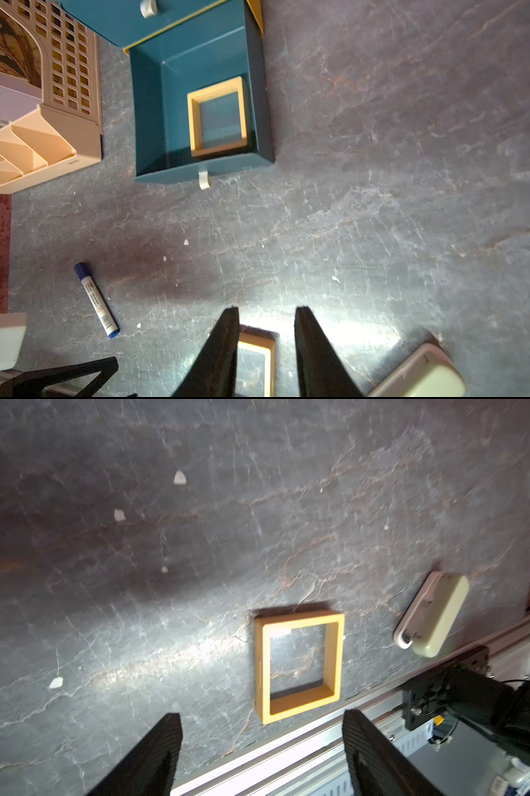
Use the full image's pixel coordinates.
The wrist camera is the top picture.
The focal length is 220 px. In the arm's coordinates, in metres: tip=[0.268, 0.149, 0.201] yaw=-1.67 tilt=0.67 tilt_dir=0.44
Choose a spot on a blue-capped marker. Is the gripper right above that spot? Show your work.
Blue-capped marker: pixel (96, 299)
Where the gripper would land: (322, 254)
Gap right in the image ≈ -0.383 m
Gap up in the image ≈ -0.094 m
Image right, in the arm's axes = (cos(yaw), sin(yaw)) = (cos(-1.67), sin(-1.67)) = (-0.099, -0.995)
Image up, in the arm's axes = (-sin(yaw), cos(yaw)) = (0.995, -0.099)
Move = gap right * image right + gap up * image up = -0.383 * (-0.099, -0.995) + (-0.094) * (0.995, -0.099) = (-0.056, 0.390) m
Target = tip + move = (0.268, 0.149) + (-0.056, 0.390) = (0.212, 0.539) m
Distance to move = sqrt((-0.056)^2 + 0.390^2) = 0.394 m
Lined up (within 0.02 m)? 0.394 >= 0.02, so no
